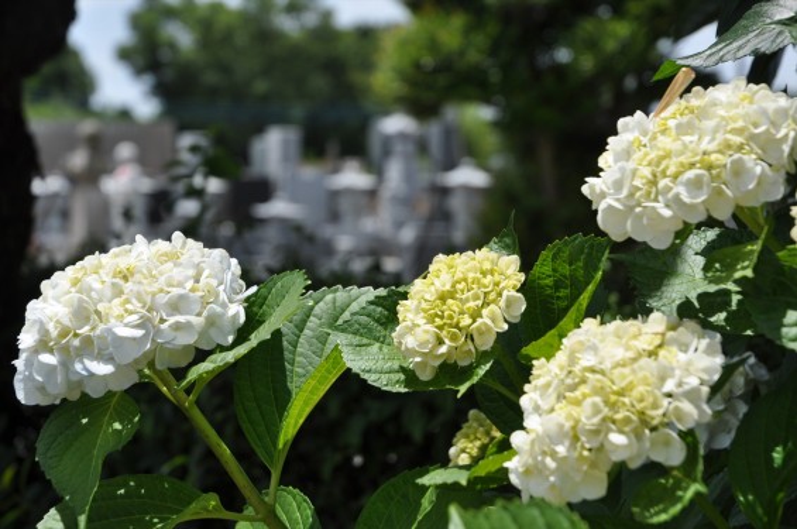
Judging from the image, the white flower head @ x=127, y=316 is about 15.0 centimetres long.
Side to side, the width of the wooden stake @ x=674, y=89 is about 0.9 centimetres.
